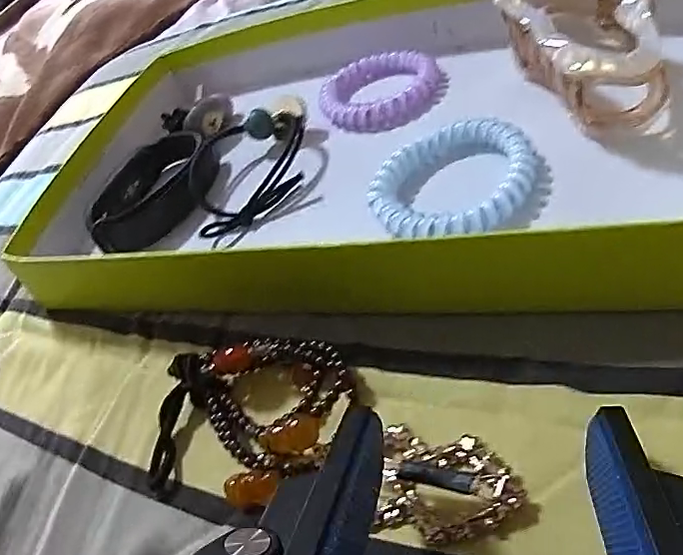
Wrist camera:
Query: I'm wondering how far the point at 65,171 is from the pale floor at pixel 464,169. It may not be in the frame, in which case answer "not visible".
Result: not visible
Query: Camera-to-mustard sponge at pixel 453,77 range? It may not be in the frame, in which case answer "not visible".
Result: not visible
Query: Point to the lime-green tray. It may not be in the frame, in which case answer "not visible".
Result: 405,280
